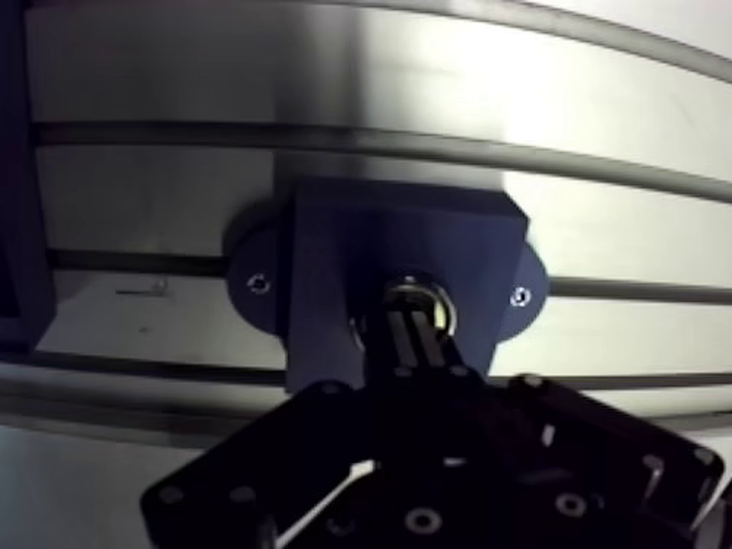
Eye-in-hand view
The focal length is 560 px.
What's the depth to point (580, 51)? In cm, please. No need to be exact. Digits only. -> 17
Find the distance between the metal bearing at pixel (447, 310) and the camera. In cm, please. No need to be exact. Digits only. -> 18
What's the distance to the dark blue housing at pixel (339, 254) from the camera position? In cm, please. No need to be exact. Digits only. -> 17
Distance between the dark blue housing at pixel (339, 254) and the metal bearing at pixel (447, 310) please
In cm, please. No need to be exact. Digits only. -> 4
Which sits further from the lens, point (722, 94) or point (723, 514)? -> point (723, 514)
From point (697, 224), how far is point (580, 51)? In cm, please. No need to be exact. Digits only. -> 9
